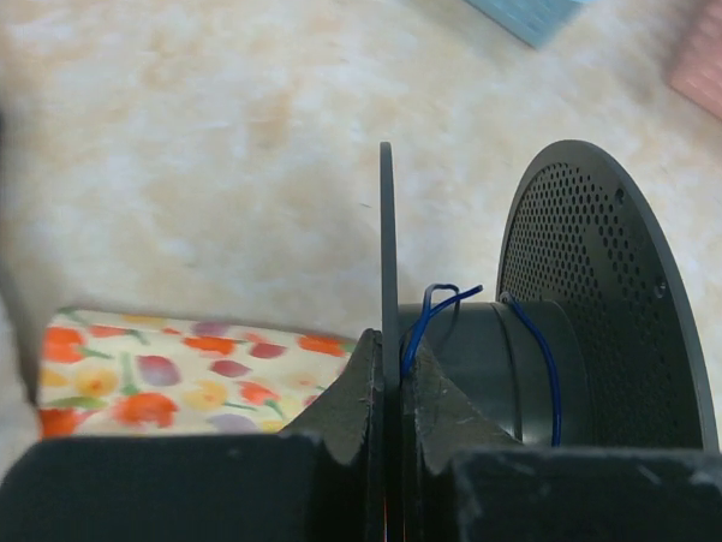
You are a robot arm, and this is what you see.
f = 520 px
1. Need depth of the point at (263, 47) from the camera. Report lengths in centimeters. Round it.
~39 cm
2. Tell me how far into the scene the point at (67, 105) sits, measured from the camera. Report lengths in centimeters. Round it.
~38 cm
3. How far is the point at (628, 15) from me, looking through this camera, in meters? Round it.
~0.40 m
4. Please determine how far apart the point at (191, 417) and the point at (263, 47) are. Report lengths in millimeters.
~269 mm
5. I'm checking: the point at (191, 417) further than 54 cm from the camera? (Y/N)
N
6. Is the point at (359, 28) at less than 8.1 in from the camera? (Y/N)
N
